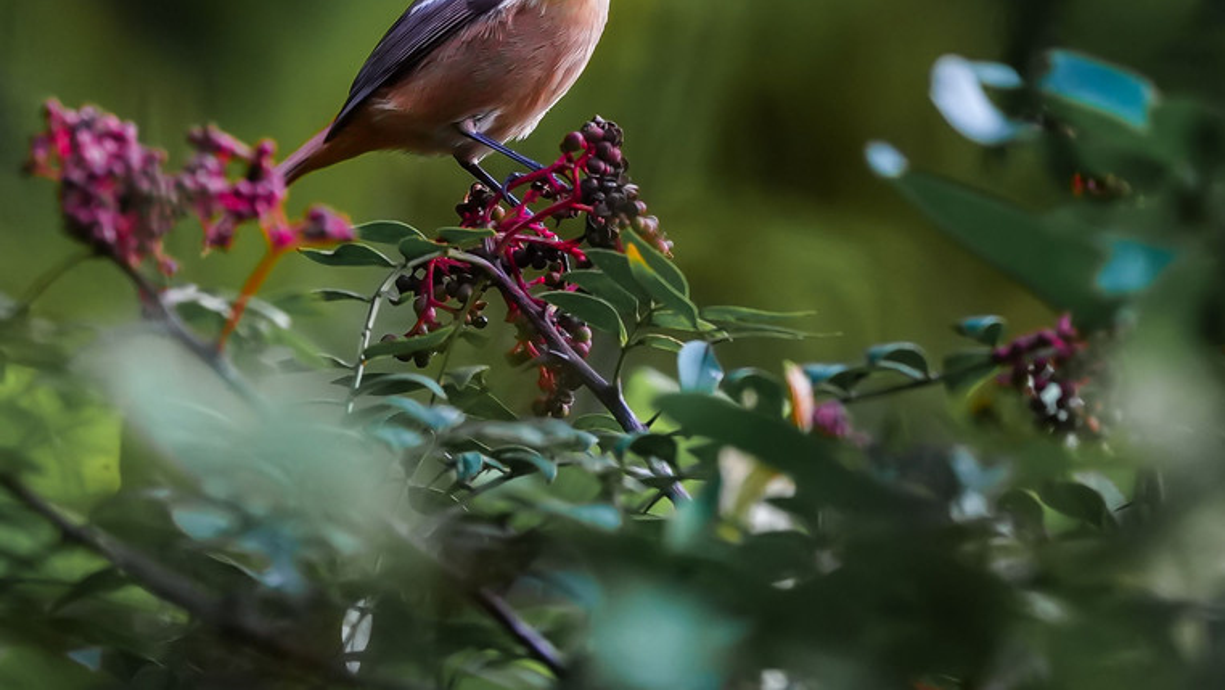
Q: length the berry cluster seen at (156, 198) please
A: roughly 0.077m
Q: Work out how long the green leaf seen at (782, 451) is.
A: roughly 0.056m
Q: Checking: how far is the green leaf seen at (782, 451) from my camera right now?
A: roughly 0.545m
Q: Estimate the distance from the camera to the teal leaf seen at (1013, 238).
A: roughly 0.525m
